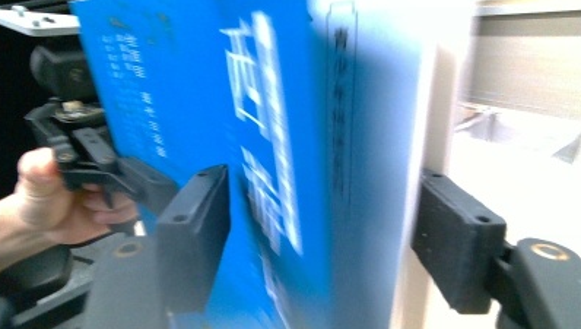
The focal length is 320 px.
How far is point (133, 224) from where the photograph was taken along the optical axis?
0.254 meters

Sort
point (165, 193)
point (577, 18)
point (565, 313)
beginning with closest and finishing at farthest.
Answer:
point (565, 313), point (165, 193), point (577, 18)

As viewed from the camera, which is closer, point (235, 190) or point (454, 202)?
point (454, 202)

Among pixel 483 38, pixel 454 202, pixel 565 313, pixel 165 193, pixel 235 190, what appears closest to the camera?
pixel 565 313

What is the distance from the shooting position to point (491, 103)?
146.9 cm

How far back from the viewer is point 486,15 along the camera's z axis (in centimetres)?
135.0

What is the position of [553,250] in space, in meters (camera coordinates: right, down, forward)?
(0.066, 0.022, 0.079)

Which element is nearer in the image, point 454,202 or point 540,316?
point 540,316

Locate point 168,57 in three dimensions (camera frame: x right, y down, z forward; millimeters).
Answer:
(-38, -33, 98)

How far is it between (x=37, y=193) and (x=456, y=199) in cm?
23.5

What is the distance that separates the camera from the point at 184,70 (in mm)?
94

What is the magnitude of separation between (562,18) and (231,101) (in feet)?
5.188

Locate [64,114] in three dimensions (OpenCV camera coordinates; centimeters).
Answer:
(-14.3, -3.2, 19.9)

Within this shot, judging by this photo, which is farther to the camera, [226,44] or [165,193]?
[165,193]

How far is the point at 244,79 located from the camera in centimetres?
7.6

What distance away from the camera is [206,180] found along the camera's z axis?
108mm

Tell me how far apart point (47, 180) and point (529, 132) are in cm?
42.1

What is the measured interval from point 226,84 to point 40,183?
0.167 meters

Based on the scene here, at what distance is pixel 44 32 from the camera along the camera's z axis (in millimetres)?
183

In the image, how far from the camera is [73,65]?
19.4cm

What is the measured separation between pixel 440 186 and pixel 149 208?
13.7 centimetres

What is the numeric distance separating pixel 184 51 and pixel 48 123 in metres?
0.156

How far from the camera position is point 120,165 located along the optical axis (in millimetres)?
168
